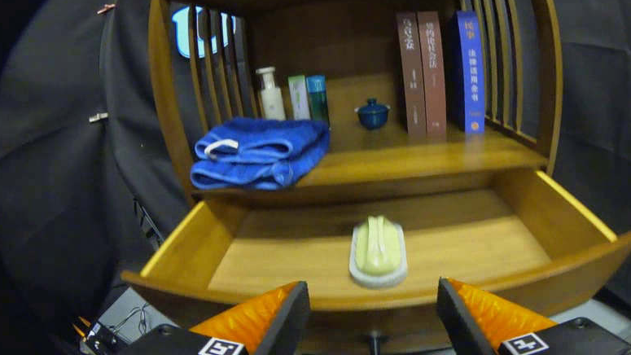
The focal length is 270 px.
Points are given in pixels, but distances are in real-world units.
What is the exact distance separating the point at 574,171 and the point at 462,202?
66.4 centimetres

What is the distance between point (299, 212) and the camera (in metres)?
0.483

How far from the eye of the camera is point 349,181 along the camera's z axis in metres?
0.327

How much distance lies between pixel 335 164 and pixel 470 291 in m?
0.297

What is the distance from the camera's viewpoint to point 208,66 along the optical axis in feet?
1.370

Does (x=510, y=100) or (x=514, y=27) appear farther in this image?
(x=510, y=100)

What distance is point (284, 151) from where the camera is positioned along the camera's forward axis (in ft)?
1.134

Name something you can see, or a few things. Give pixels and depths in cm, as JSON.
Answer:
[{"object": "little blue lidded pot", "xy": [372, 114], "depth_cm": 50.0}, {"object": "folded blue towel", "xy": [257, 154], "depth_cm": 35.2}, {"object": "white pump bottle", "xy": [269, 94], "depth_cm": 52.2}, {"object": "wooden drawer", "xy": [563, 219], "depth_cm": 21.4}]

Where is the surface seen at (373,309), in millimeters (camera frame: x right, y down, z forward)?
(34, 103, 157)

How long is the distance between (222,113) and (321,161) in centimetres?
22.9

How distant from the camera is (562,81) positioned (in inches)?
8.21

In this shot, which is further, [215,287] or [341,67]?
[341,67]

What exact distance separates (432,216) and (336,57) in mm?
456

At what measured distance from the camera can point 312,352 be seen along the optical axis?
22.4 centimetres

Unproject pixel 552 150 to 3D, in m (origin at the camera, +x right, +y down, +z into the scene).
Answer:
(0.309, -0.043, 0.249)

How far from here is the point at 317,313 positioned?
169mm

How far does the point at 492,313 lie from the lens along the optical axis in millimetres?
80

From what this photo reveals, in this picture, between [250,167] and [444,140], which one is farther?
[444,140]
